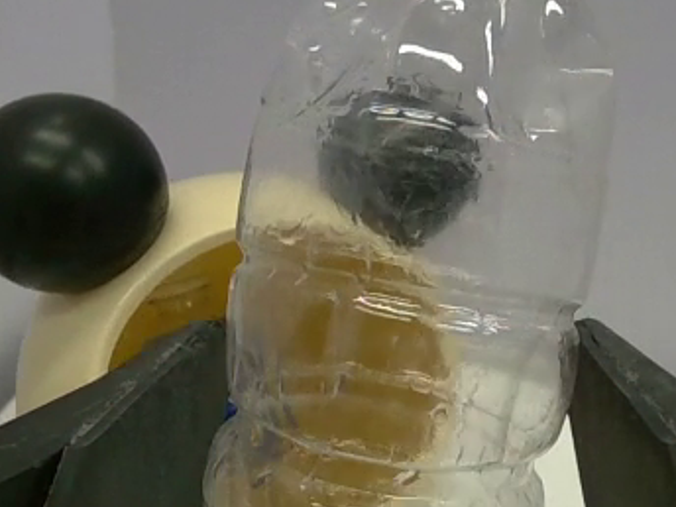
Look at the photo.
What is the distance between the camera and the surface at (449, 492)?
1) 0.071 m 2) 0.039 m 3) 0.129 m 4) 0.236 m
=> 3
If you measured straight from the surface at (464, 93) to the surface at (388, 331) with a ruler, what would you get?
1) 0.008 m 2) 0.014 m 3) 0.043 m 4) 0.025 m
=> 3
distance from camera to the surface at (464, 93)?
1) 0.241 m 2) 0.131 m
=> 2
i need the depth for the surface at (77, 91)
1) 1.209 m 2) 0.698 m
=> 2
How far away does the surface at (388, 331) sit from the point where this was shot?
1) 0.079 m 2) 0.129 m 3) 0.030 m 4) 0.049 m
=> 2
